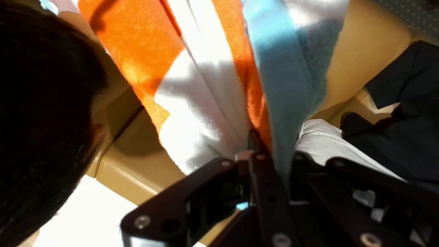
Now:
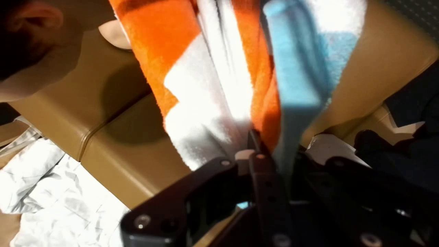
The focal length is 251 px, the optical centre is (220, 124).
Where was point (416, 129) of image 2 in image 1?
[393, 109]
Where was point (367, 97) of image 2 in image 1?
[349, 84]
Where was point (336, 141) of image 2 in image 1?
[324, 125]
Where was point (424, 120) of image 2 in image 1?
[400, 102]
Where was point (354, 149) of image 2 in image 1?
[341, 131]
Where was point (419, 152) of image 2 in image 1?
[396, 133]
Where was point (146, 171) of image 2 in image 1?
[159, 179]
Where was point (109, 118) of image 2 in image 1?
[115, 136]
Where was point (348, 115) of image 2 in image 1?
[334, 101]
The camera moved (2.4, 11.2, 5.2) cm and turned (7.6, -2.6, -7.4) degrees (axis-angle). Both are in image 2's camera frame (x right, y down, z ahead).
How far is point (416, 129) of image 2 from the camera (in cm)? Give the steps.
Same point in image 1: (393, 109)
Lens distortion: small
Without the rotation = (393, 109) rotated by (-7.6, 2.6, 7.4) degrees = (410, 166)
Shift in y = 166 - 129 = 37 px
Pixels from centre = 166 - 124 = 42 px
Depth = (focal length * move down - pixels from centre * move ahead) / shift = (251 * 11.2 - 42 * 5.2) / 37 = (2811.2 - 218.4) / 37 = 2592.8 / 37 = 70.1 cm
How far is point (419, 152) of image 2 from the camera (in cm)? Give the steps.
Same point in image 1: (396, 133)
Lens distortion: small
Without the rotation = (396, 133) rotated by (-7.6, 2.6, 7.4) degrees = (412, 192)
Shift in y = 192 - 152 = 40 px
Pixels from centre = 192 - 124 = 68 px
Depth = (focal length * move down - pixels from centre * move ahead) / shift = (251 * 11.2 - 68 * 5.2) / 40 = (2811.2 - 353.6) / 40 = 2457.6 / 40 = 61.4 cm
